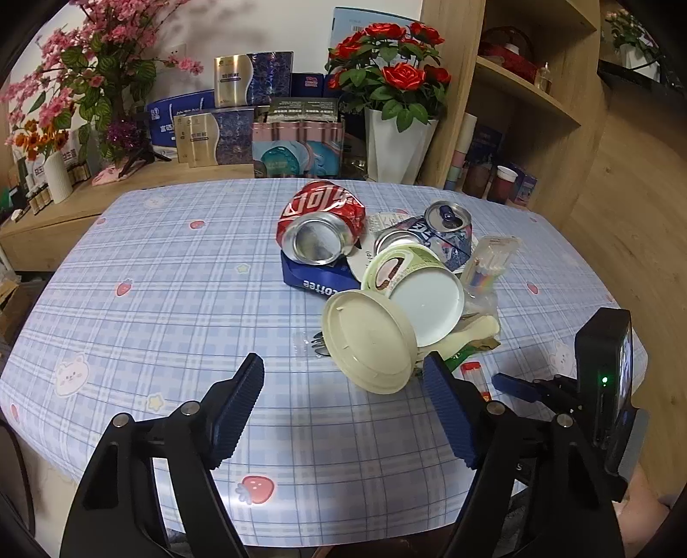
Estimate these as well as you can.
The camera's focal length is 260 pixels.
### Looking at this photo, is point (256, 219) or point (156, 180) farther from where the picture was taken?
Point (156, 180)

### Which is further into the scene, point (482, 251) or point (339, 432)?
Point (482, 251)

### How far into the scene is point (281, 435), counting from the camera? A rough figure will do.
18 centimetres

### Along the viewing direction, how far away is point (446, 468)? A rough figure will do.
17 centimetres

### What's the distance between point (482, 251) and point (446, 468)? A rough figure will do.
21 centimetres

